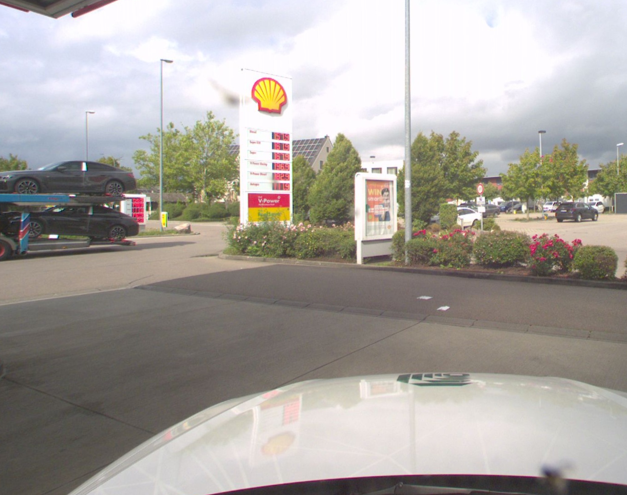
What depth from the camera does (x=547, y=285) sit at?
7.91 m

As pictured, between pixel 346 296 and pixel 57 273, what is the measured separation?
9740mm

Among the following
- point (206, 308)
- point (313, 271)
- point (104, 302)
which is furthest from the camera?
point (313, 271)

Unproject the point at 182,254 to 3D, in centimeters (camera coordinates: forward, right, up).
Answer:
(1962, -491, -21)

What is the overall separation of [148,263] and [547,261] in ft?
43.3

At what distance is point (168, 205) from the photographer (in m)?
65.5

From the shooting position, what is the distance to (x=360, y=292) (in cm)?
856

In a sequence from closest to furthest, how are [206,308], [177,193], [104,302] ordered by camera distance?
[206,308]
[104,302]
[177,193]

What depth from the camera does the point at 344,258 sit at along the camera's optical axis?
14.1 meters

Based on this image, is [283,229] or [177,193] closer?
[283,229]

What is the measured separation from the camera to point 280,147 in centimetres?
1873

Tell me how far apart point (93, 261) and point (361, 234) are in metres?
10.0

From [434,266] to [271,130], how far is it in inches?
392

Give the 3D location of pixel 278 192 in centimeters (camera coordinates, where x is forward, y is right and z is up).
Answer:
(1882, -125, 223)

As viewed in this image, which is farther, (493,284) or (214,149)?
(214,149)

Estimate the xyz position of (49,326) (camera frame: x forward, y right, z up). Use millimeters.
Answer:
(7584, -3558, -1044)

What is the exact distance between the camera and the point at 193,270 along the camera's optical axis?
13659mm

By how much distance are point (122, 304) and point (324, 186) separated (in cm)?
2522

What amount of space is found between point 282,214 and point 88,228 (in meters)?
7.61

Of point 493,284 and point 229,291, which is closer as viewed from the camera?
point 493,284

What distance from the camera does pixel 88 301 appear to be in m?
9.66

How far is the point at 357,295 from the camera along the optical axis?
8.15 meters

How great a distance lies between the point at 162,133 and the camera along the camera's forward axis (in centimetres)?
7506
